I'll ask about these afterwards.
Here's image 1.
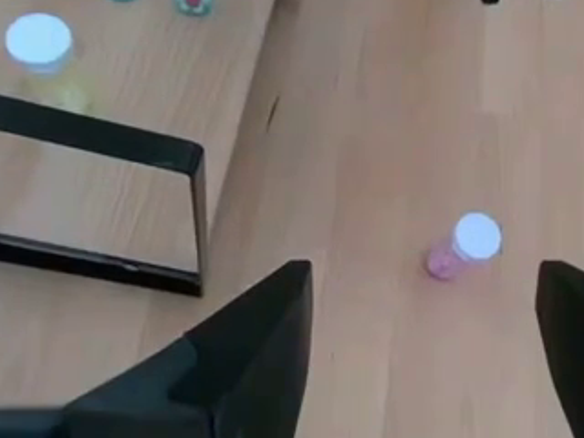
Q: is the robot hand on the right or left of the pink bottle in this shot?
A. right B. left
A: B
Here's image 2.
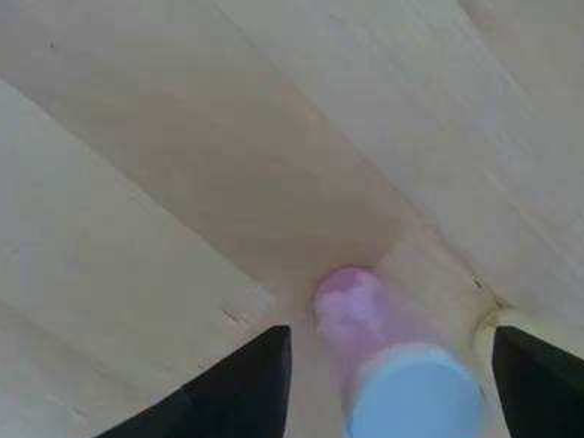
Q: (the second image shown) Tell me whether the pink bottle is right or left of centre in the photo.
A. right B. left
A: A
